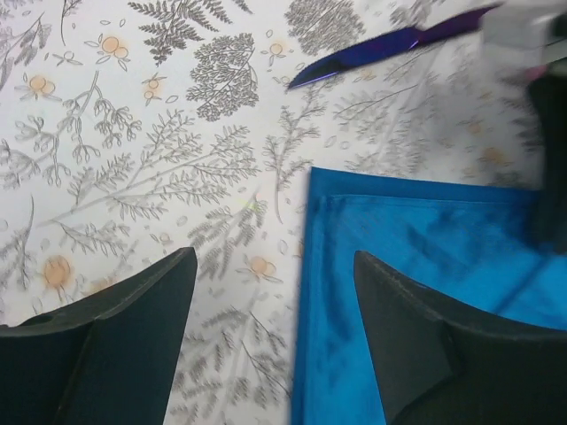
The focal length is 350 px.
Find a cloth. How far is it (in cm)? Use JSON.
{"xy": [455, 238], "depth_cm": 25.9}
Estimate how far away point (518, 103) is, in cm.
28.2
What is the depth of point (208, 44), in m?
0.260
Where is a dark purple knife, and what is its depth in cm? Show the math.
Position in the image: (399, 42)
Opposite edges: (391, 32), (397, 53)
Span in the image = √((397 - 391)² + (53 - 32)²) = 22 px
True span ≈ 1.7 cm
Depth = focal length × true span / span in the image = 350 × 1.7 / 22 = 27.0 cm
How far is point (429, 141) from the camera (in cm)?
26.9
